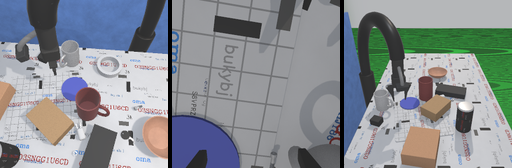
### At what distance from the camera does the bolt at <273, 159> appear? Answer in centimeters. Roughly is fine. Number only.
19

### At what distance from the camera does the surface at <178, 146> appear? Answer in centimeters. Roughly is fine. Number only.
18

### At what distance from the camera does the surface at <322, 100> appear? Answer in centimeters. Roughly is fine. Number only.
19

